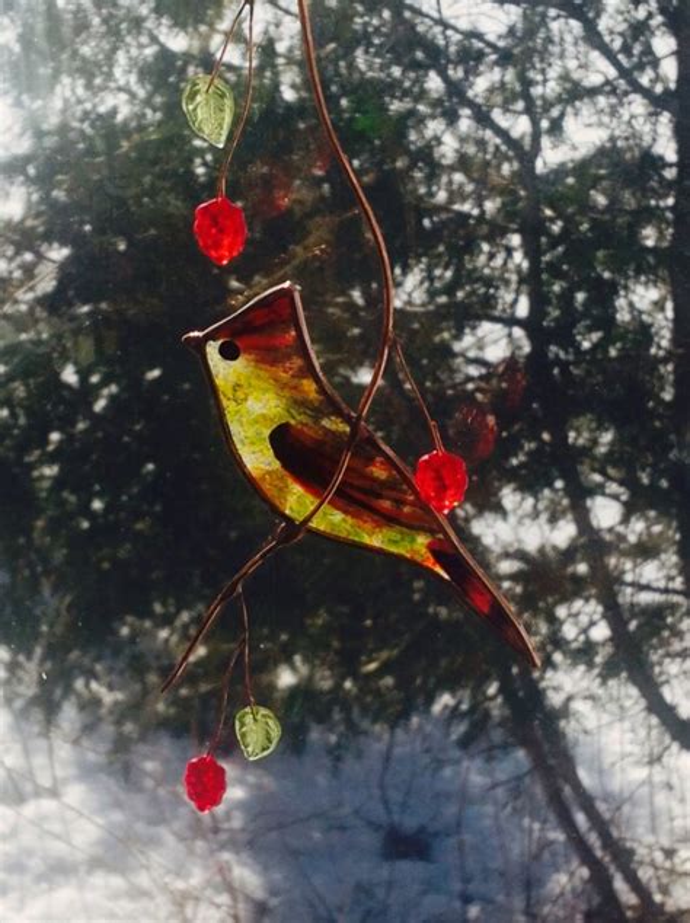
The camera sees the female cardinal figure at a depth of 0.50 meters.
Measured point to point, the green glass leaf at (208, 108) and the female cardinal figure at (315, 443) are 0.10 meters apart.
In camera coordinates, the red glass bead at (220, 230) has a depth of 0.51 meters.
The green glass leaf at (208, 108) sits 0.52 meters from the camera.
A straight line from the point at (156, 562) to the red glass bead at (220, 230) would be 0.12 meters long.
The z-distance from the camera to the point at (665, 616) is 0.57 meters.
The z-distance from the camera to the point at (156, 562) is 0.58 meters.
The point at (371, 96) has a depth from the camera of 0.58 meters.
